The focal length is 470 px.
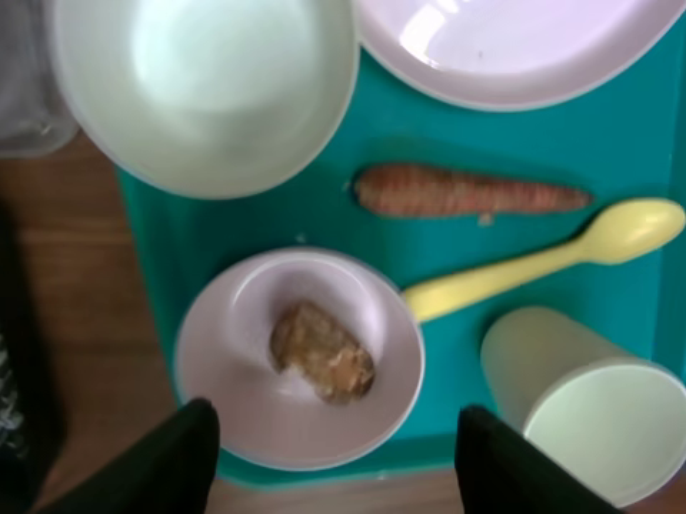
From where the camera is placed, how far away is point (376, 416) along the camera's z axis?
24.5 cm

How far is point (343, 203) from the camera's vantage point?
249 millimetres

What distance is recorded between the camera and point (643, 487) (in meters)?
0.212

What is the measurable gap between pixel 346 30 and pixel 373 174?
0.066 meters

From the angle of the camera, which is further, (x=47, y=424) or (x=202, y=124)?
(x=47, y=424)

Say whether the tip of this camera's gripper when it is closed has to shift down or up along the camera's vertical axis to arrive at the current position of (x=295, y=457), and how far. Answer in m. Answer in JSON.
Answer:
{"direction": "down", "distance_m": 0.071}

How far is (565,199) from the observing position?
239mm

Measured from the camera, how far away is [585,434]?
205 millimetres

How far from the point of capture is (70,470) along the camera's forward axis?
11.77 inches

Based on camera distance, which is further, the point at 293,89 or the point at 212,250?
the point at 212,250

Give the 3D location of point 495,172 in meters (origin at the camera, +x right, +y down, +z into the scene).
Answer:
(0.081, -0.045, 0.248)

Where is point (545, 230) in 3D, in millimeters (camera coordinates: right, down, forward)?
(112, -15, 259)

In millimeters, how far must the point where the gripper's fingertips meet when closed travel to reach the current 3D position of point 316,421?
172

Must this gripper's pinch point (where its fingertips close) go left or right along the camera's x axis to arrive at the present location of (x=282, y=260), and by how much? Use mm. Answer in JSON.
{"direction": "left", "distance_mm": 27}

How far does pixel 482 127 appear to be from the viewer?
0.241m

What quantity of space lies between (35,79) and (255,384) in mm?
188

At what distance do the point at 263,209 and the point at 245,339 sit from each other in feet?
0.232

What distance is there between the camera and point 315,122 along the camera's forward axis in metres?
0.212

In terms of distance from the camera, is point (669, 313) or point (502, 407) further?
point (669, 313)

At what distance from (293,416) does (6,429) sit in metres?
0.158

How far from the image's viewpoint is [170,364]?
0.260 metres

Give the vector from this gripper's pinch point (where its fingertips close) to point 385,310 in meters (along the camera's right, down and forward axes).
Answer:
(0.023, -0.007, 0.144)

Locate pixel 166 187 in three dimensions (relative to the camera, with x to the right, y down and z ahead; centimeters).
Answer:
(-7.6, -3.0, 19.8)

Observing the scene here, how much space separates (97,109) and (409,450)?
0.256 m

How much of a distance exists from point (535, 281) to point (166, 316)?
0.209 metres
